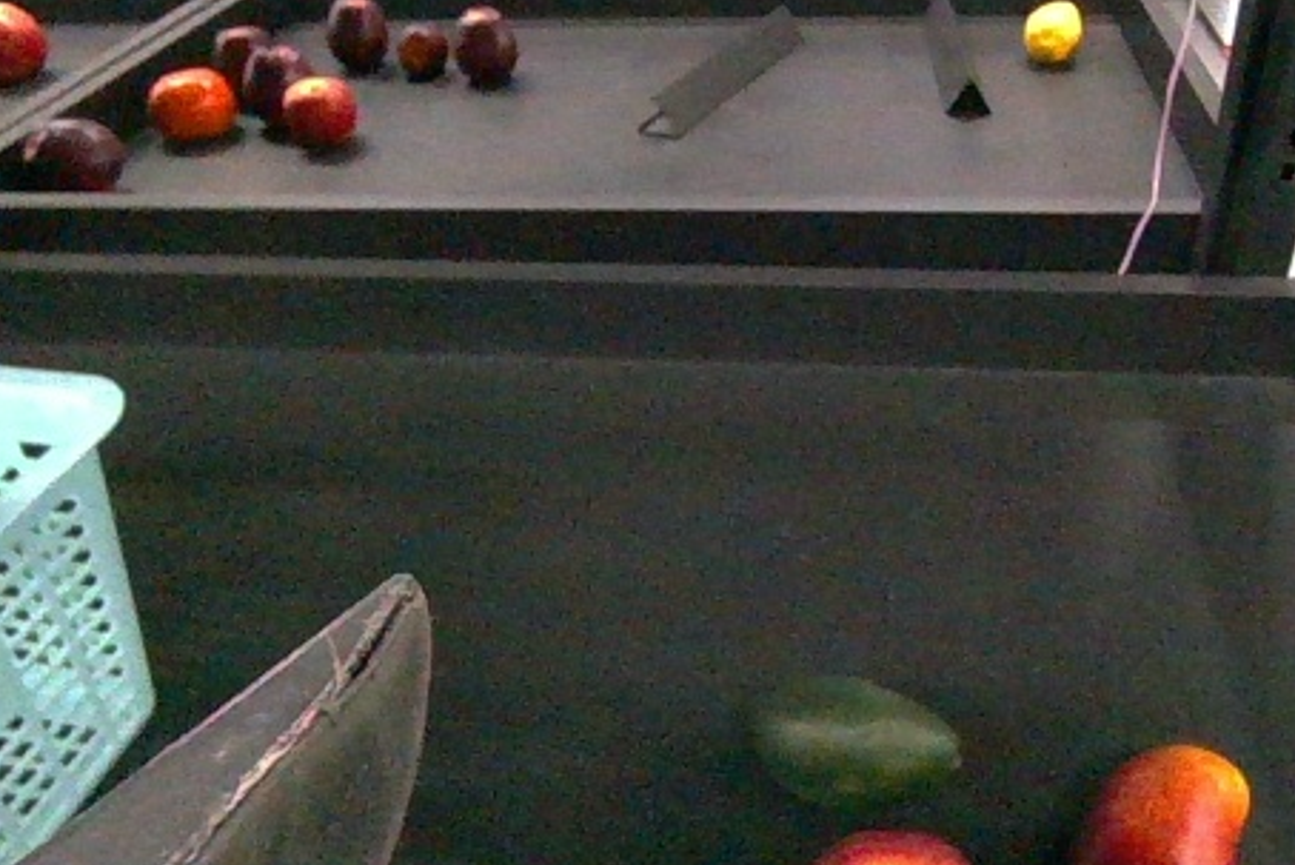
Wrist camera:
<question>gripper aperture needed for the green fruit?</question>
<answer>0.060 metres.</answer>
<question>What's the end-to-end length of the green fruit?</question>
<answer>0.096 metres.</answer>
<question>How much distance lies between the darker apple at x=1159, y=860 and the green fruit at x=857, y=743, point to point?</question>
<answer>0.137 metres.</answer>
<question>Depth estimate for the green fruit, please.</question>
<answer>0.518 metres.</answer>
